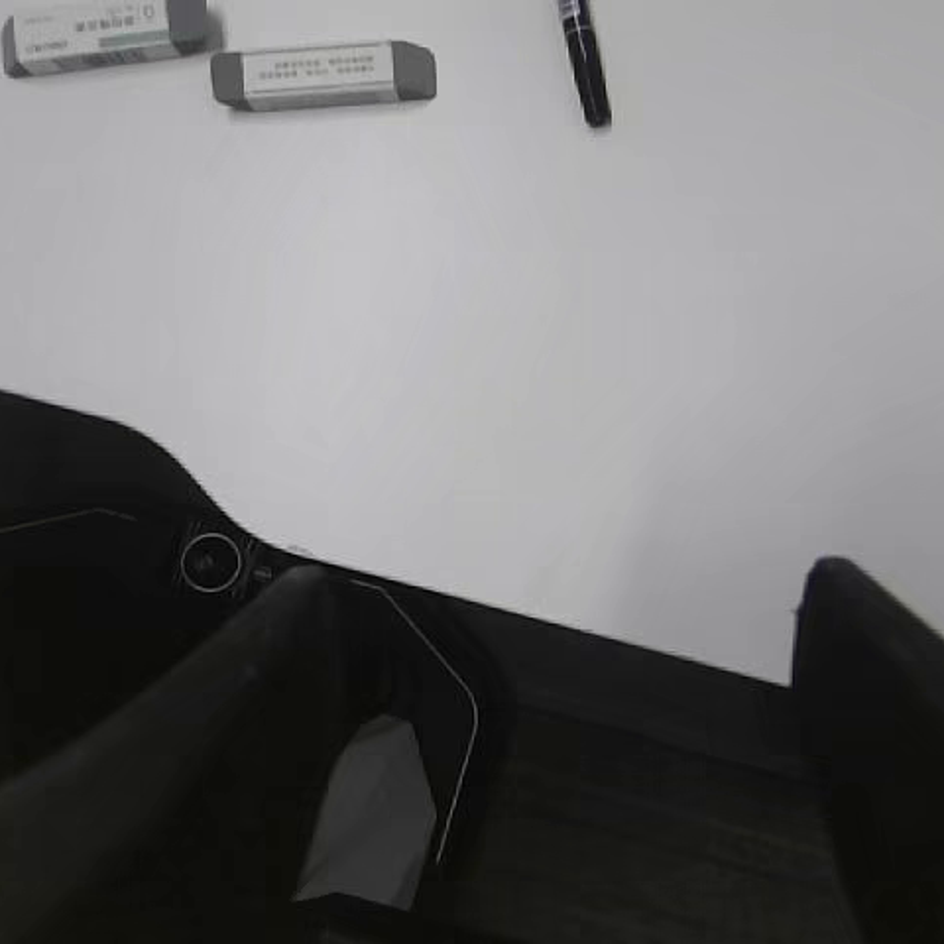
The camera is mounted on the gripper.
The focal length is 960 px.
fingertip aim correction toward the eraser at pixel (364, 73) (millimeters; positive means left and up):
[57, 52]
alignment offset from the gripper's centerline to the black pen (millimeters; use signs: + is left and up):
[-7, 58]
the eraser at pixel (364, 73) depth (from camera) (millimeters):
286
